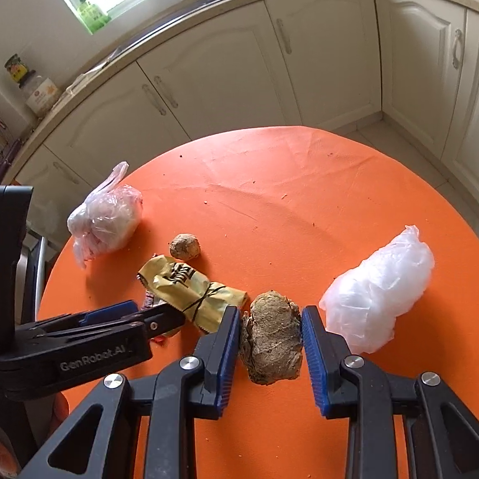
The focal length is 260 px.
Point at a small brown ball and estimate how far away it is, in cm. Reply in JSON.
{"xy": [185, 246], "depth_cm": 20.5}
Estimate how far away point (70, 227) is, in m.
0.216
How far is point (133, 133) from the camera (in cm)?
74.9
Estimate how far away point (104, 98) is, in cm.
59.4
